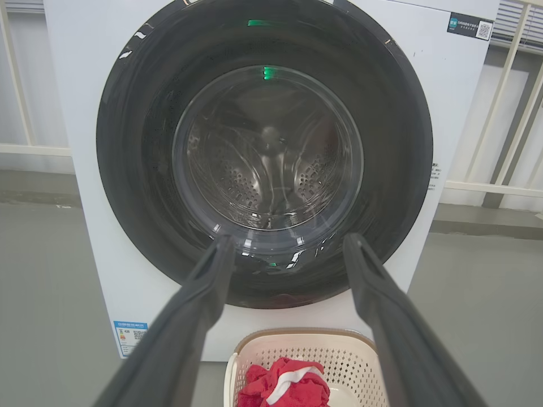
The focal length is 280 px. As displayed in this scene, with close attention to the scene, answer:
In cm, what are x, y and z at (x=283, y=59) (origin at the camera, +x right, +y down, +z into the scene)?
(1.7, -19.1, 37.3)

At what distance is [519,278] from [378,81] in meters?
1.198

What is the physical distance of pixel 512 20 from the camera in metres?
1.141

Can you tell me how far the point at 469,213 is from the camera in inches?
57.48

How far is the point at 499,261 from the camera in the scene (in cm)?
113.9

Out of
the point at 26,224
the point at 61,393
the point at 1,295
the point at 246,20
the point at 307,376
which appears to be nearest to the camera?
the point at 246,20

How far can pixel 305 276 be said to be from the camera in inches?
18.91

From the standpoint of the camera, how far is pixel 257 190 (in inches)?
19.44

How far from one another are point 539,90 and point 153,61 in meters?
1.760

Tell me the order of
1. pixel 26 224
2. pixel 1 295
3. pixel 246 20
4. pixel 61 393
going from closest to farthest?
pixel 246 20 < pixel 61 393 < pixel 1 295 < pixel 26 224

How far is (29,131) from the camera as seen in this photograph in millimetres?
1332

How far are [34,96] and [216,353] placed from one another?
4.772ft

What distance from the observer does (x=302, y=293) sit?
0.486 metres

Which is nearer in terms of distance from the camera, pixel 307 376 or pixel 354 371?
pixel 307 376

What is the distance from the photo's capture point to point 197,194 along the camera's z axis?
1.606ft

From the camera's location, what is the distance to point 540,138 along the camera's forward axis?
4.424ft

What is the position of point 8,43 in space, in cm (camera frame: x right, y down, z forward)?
(-110.5, -67.8, 118.3)

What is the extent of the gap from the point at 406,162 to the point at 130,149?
0.403 meters

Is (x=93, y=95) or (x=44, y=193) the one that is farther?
(x=44, y=193)

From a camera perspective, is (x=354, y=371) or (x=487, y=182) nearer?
(x=354, y=371)

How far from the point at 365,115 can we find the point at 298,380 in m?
0.409

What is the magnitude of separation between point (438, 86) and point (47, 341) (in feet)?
3.274

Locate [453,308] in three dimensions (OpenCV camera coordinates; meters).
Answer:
(0.614, 0.353, 0.856)
